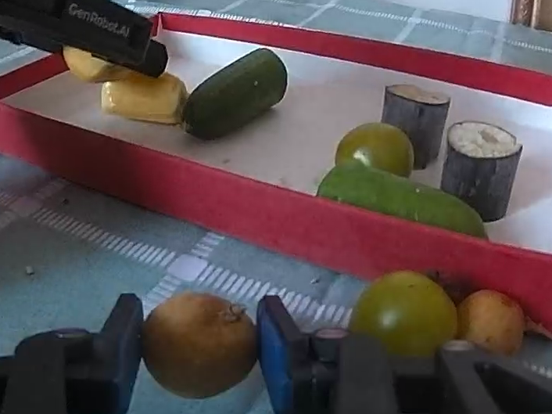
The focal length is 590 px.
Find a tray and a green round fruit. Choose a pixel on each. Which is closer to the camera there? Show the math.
Tray: at (249, 183), depth ≈ 22.0 cm
Green round fruit: at (374, 145), depth ≈ 25.0 cm
Compare the depths: 22.0 < 25.0
Closer: tray
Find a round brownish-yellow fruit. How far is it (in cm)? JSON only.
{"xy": [197, 339], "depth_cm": 12.0}
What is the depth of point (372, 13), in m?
0.56
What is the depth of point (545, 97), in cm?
30.9
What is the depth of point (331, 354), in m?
0.10
